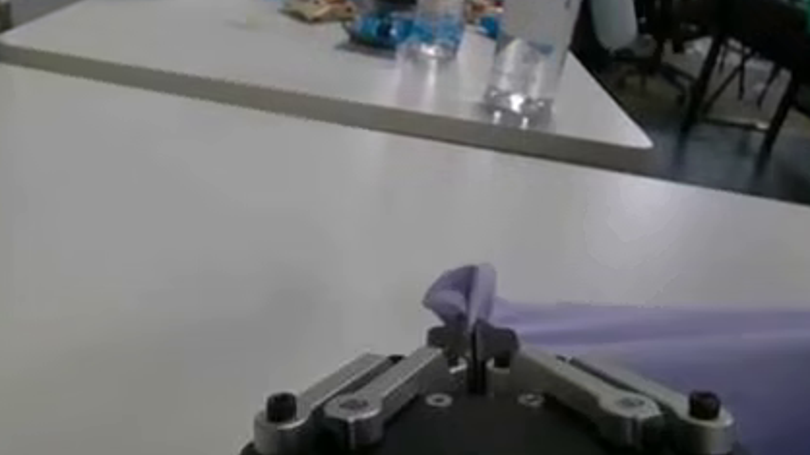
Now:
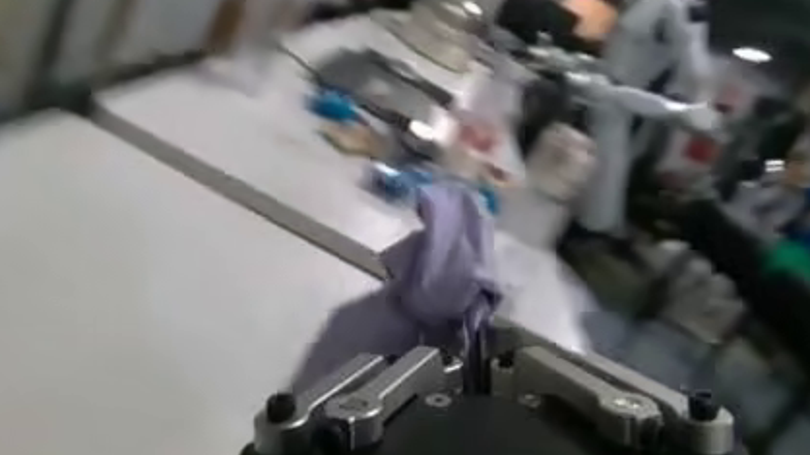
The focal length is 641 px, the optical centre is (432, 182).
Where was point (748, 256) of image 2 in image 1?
[785, 21]
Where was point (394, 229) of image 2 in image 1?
[397, 81]
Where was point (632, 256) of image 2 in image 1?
[663, 69]
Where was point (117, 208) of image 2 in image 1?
[38, 138]
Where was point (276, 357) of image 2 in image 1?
[280, 244]
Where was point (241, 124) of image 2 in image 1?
[184, 23]
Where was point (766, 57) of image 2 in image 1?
out of view
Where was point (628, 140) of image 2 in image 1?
out of view
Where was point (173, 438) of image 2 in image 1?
[159, 374]
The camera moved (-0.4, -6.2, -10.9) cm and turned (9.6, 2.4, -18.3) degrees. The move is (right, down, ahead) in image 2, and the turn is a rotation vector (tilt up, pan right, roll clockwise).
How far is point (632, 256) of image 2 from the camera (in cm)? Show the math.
Match in image 1: (663, 69)
Lens distortion: small
Corrected for the turn = (663, 69) rotated by (-9.6, -2.4, 18.3) degrees = (639, 249)
Disparity in x = 639 - 632 = 7 px, too small to triangulate
Depth by eye ≈ 412.8 cm
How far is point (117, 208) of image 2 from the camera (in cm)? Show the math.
Match in image 1: (38, 138)
Lens distortion: small
Corrected for the turn = (38, 138) rotated by (-9.6, -2.4, 18.3) degrees = (24, 116)
Disparity in x = 24 - 117 = -93 px
Pixels from centre = 24 - 432 = -408 px
Depth = (focal length · move right - pixels from centre · move ahead) / disparity = (641 · (-0.4) - (-408) · (-10.9)) / (-93) = (-256.4 - 4447.2) / (-93) = -4703.6 / (-93) = 50.6 cm
